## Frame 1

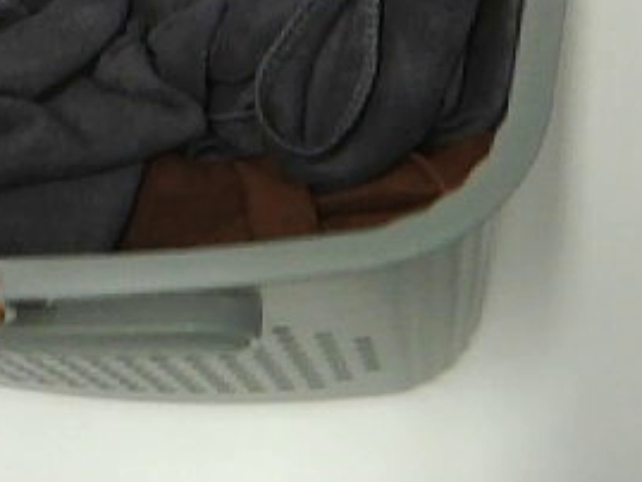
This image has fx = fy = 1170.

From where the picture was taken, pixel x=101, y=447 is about 43.8 centimetres away.
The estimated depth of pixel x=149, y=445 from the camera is 43.6 centimetres.
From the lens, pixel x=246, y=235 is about 41.6 centimetres away.
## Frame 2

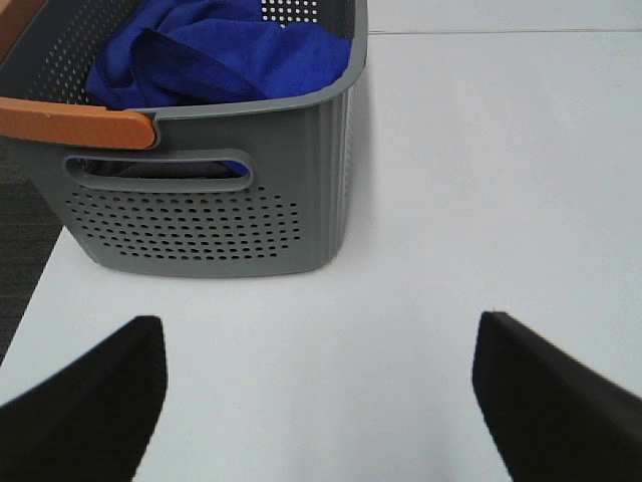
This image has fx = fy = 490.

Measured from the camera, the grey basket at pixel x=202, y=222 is 36.2 centimetres away.
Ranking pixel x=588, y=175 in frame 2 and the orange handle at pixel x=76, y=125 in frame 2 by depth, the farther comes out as pixel x=588, y=175 in frame 2.
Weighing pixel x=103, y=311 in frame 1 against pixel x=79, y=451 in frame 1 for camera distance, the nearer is pixel x=103, y=311 in frame 1.
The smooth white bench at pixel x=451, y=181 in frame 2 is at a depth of 50.2 centimetres.
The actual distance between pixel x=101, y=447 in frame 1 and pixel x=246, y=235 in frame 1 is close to 9.8 centimetres.
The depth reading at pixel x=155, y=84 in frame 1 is 43.2 centimetres.
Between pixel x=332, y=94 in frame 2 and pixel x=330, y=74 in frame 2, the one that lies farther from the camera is pixel x=330, y=74 in frame 2.
